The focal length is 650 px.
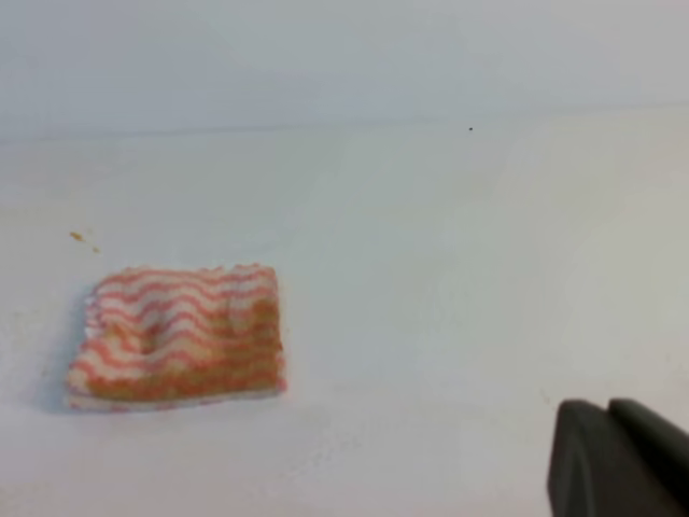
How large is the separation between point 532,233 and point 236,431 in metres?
0.28

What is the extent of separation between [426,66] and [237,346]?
36.0 centimetres

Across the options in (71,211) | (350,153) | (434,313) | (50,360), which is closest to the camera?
(50,360)

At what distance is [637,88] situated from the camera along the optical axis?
0.66m

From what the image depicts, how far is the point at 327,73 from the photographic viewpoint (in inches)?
22.99

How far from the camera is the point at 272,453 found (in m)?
0.32

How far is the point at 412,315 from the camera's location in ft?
1.33

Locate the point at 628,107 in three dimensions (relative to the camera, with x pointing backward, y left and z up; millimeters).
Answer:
(-670, -299, 173)

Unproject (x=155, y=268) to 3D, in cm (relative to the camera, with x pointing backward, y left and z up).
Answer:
(-39.9, 10.8, 0.5)

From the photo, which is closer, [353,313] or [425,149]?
[353,313]

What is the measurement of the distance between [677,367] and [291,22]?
15.49 inches

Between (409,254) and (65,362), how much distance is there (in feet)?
0.75

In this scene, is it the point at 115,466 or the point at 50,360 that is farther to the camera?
the point at 50,360

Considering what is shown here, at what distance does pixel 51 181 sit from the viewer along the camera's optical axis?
50.1 cm

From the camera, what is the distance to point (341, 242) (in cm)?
46.0

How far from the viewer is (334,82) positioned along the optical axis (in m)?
0.59

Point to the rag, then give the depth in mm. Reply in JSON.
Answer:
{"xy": [177, 335], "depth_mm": 350}

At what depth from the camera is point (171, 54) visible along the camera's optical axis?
21.55 inches
